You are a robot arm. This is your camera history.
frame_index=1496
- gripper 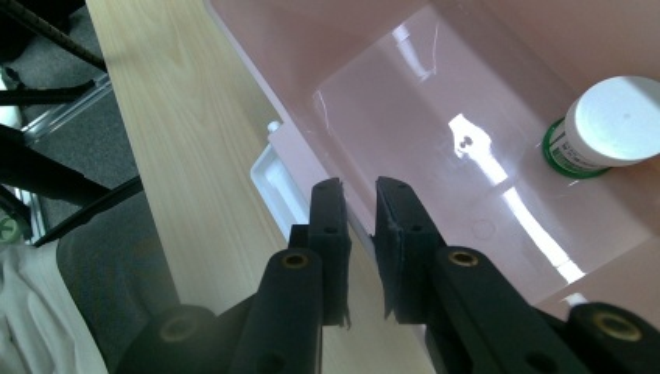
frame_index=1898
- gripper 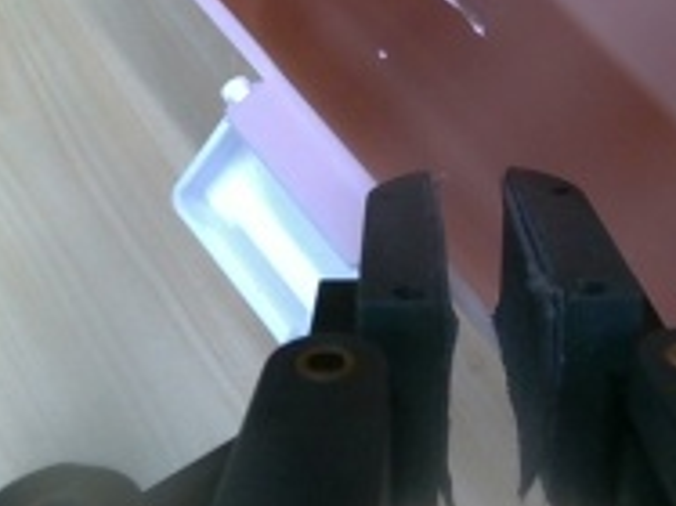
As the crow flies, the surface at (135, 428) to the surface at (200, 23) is 13.4 cm.
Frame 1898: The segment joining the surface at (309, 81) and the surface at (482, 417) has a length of 11.8 cm.
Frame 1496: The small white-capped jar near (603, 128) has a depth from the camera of 16.3 cm.
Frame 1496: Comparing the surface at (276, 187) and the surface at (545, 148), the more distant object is the surface at (545, 148).
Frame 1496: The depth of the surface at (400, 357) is 21.2 cm.
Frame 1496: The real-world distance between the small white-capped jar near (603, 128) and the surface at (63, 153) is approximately 150.0 cm.
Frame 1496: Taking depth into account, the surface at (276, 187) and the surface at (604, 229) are 19.7 cm apart.
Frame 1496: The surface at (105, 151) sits 115.4 cm from the camera.
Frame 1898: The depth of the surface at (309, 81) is 25.3 cm.
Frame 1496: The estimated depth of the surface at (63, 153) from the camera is 119.7 cm.
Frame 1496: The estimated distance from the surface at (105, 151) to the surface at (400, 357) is 126.6 cm.
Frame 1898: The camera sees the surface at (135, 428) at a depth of 25.6 cm.
